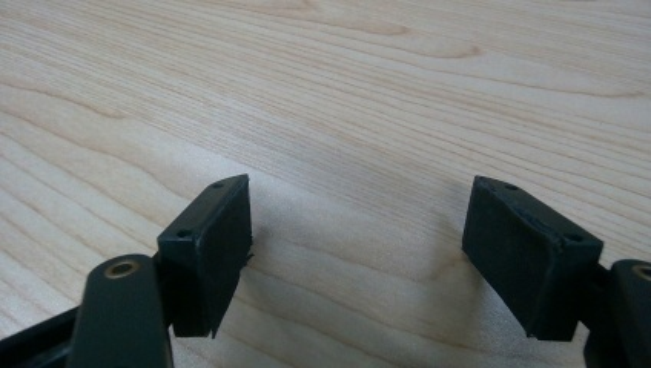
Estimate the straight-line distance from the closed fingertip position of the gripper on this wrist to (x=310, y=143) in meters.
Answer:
0.03

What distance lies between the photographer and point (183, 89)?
137 millimetres

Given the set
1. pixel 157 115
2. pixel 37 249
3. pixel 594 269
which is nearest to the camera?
pixel 594 269

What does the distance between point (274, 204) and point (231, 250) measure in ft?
0.11

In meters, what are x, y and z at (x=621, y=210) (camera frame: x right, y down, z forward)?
(0.098, 0.009, 0.110)

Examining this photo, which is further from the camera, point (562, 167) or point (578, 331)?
point (562, 167)

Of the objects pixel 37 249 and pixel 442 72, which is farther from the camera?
pixel 442 72

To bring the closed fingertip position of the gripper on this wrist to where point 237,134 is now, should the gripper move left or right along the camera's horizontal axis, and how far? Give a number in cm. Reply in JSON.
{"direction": "left", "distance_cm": 4.2}

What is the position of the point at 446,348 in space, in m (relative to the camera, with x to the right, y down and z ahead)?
(0.033, 0.045, 0.091)

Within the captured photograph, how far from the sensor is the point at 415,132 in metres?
0.13

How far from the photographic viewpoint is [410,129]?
127 mm

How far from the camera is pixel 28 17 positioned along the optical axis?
0.16 metres

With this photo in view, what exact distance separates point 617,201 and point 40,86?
22.5 cm

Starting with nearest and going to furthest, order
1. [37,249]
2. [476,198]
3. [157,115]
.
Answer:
[476,198], [37,249], [157,115]

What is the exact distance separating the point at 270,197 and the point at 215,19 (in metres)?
0.10

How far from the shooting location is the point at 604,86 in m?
0.14

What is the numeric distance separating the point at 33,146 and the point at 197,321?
0.11m

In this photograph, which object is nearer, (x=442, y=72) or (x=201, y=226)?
(x=201, y=226)

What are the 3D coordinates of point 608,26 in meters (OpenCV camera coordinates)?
(0.131, -0.073, 0.153)

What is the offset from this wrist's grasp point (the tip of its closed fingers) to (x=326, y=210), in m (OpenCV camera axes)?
(-0.008, 0.003, -0.001)

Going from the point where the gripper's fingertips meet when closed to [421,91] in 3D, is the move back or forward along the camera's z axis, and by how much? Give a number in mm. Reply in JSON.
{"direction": "forward", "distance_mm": 23}

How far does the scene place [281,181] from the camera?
0.382 feet

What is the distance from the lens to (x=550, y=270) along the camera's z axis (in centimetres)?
6.2

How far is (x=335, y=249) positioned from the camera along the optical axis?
0.344 ft

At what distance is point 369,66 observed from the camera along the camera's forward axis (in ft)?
0.47

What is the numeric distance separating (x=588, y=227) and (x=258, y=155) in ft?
0.37

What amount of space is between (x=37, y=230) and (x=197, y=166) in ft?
0.18
